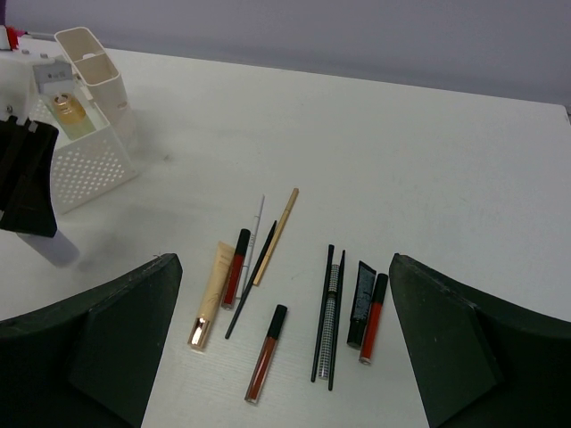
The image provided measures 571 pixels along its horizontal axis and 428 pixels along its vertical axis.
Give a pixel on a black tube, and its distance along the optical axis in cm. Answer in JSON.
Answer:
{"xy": [360, 303], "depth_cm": 39.0}

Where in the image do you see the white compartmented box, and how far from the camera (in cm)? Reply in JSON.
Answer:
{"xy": [89, 168], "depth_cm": 46.0}

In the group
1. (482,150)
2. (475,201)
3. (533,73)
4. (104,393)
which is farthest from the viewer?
(533,73)

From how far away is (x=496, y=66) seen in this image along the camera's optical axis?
602mm

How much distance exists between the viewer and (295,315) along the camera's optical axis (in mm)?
400

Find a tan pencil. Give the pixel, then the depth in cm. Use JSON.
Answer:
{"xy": [283, 223], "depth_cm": 46.4}

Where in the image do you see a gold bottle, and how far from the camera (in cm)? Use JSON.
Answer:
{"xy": [67, 108], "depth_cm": 46.6}

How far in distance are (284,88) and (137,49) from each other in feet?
1.215

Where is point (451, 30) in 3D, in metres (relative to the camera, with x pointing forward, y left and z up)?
(0.573, -0.280, 0.300)

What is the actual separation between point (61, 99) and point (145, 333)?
473 mm

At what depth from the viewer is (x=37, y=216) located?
0.327 m

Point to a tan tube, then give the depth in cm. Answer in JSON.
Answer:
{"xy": [211, 294], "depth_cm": 39.9}

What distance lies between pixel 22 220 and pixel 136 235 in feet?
0.514

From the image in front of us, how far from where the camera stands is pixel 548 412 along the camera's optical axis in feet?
0.202

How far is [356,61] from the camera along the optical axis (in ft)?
2.171

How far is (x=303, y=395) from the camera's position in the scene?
0.354 m

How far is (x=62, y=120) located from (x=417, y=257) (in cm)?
50.5

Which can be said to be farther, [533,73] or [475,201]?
[533,73]

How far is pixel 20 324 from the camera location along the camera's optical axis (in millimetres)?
74

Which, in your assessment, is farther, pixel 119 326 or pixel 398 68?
pixel 398 68

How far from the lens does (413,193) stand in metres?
0.490

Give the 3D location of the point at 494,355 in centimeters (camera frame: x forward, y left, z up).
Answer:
(7.3, -4.5, -3.0)
